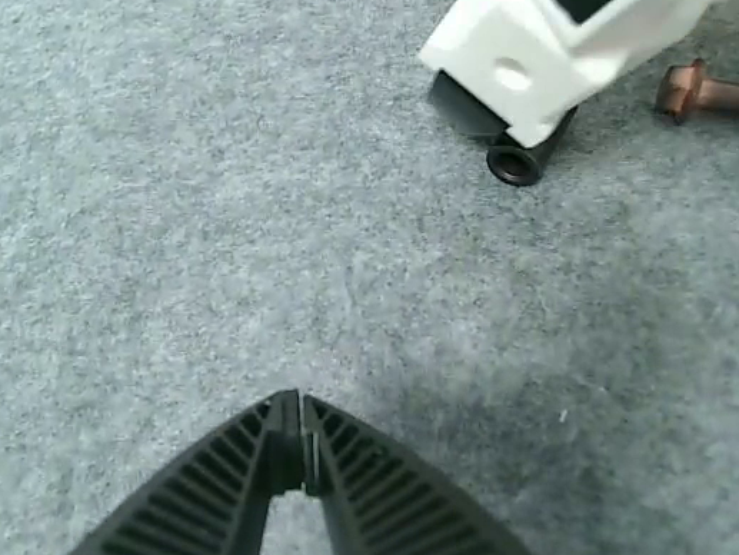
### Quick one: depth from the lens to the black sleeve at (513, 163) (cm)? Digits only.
17.3

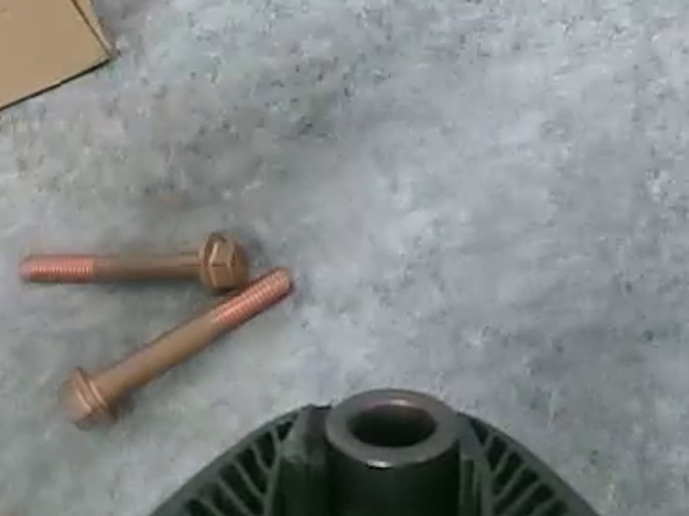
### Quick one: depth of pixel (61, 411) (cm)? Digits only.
26.1

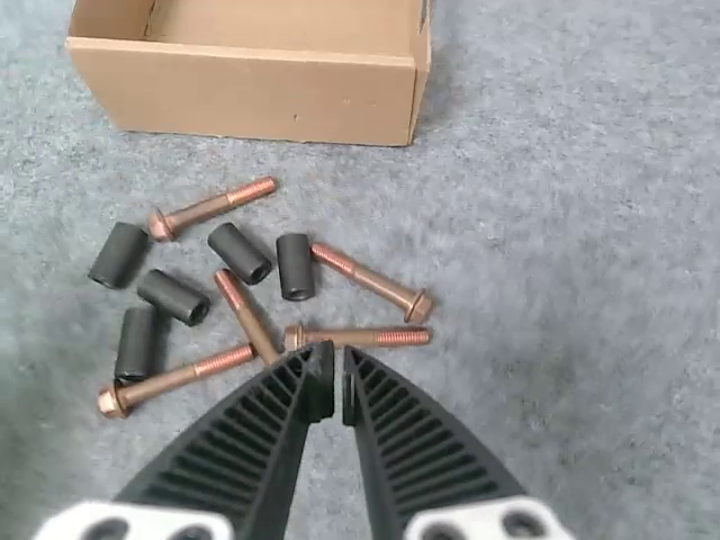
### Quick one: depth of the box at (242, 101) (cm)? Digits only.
28.2

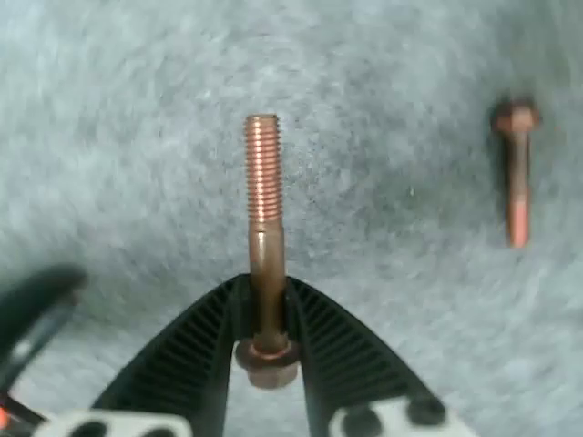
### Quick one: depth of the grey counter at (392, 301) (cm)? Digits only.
20.4

